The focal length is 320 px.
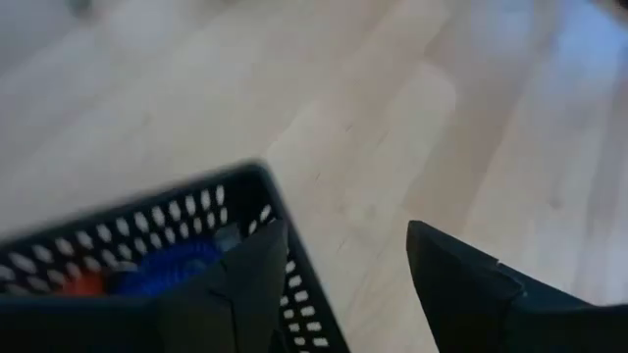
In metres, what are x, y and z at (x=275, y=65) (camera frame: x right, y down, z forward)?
(-0.031, -0.085, 0.235)

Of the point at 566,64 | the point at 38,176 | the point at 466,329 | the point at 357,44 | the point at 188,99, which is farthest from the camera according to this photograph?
the point at 566,64

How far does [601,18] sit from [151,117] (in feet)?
1.714

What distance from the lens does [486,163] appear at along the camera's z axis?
0.255 meters

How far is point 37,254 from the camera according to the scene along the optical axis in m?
0.123

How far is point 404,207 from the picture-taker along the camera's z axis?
22.1 cm

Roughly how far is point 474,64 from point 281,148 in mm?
209

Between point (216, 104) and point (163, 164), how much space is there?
0.053 m

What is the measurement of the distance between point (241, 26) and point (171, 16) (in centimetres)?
5.0

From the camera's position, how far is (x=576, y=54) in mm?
348

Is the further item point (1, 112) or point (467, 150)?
point (467, 150)

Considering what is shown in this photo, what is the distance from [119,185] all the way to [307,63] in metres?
0.154

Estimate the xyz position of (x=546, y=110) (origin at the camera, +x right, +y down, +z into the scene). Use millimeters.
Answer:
(218, -66, 299)

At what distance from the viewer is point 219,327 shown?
5.1 cm

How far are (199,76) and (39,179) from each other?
0.356 ft

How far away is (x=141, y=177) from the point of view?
182 millimetres

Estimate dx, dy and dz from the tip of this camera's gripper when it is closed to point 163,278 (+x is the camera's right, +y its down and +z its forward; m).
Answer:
(-0.083, 0.028, 0.040)

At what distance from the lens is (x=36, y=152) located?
17.2cm

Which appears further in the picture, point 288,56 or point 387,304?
point 288,56

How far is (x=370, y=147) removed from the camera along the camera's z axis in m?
0.231

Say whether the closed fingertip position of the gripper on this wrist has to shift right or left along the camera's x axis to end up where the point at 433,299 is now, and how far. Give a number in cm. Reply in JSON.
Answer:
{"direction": "right", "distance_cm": 2.1}

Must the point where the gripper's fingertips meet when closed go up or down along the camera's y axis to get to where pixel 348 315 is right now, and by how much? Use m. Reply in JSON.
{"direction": "down", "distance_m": 0.060}

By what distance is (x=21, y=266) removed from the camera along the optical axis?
4.85 inches

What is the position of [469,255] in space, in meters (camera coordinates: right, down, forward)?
(0.038, 0.019, 0.078)

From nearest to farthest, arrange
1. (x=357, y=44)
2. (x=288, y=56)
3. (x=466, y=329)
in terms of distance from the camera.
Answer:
1. (x=466, y=329)
2. (x=288, y=56)
3. (x=357, y=44)

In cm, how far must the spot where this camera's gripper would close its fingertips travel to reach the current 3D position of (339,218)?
9.6
